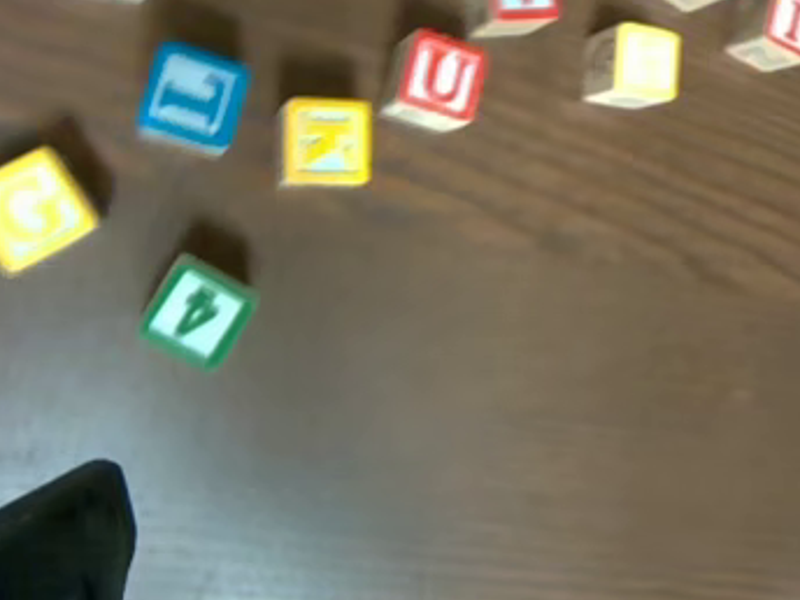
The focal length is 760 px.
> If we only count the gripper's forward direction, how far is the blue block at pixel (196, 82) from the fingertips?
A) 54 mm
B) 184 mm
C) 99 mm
B
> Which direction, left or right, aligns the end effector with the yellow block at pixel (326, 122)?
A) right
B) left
B
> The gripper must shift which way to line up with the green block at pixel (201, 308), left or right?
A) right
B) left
B
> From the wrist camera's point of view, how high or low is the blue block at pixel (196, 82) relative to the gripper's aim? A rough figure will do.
up by 7 mm
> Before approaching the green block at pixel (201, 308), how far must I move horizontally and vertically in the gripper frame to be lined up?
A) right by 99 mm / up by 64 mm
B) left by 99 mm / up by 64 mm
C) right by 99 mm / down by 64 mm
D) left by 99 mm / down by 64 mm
D
